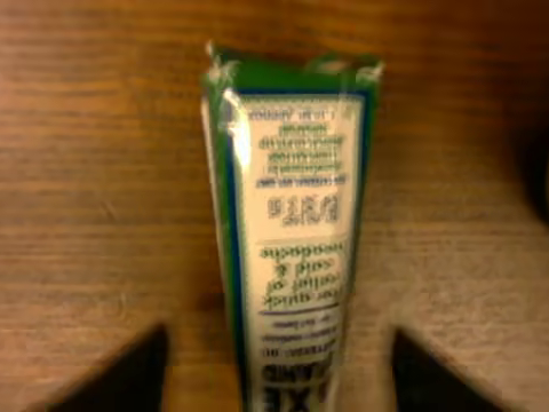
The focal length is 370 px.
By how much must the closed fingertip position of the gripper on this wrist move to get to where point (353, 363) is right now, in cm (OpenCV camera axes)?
(2.4, 1.5, 2.3)

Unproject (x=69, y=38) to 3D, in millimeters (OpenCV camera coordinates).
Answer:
(-47, -38, 84)

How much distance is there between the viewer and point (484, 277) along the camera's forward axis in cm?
11.1

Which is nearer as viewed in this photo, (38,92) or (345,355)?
(38,92)

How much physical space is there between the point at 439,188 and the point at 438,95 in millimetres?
25

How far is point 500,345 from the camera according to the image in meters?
0.120

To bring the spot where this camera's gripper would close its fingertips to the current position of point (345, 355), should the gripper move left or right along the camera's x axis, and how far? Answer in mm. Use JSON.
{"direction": "right", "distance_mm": 22}

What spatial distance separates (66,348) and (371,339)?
0.300ft

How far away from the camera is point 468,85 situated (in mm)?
93

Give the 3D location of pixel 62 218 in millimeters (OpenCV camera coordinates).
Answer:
(-55, 3, 97)

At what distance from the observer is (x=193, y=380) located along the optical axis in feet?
0.378

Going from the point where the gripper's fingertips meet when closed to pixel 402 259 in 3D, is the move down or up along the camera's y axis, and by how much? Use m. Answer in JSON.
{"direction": "up", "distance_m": 0.019}

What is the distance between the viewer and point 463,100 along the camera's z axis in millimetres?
94

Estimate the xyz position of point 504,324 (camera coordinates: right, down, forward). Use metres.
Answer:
(0.074, 0.038, 0.117)

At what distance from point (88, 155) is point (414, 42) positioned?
0.085m

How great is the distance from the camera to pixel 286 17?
3.38 inches

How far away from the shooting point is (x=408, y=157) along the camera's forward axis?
0.322 ft

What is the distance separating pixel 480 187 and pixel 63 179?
0.365ft

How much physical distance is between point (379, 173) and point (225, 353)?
7.0 centimetres

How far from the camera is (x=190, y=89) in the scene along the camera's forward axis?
8.9cm

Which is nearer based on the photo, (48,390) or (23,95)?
(23,95)

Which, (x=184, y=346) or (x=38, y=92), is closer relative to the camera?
(x=38, y=92)

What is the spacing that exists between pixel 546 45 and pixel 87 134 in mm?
117

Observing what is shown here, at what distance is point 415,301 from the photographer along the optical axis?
112 millimetres

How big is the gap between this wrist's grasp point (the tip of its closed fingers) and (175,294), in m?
0.032
